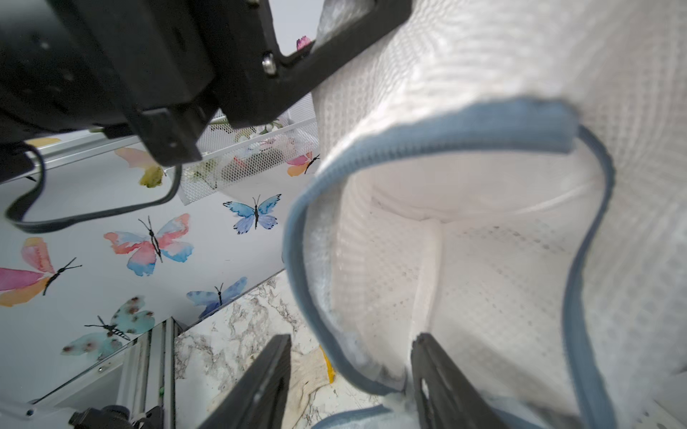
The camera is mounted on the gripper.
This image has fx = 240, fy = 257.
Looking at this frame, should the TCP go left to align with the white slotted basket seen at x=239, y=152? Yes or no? Yes.
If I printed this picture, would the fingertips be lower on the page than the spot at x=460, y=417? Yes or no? No.
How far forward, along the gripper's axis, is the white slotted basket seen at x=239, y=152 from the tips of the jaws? 33.8cm ahead.
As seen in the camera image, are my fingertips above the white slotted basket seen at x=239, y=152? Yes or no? No.
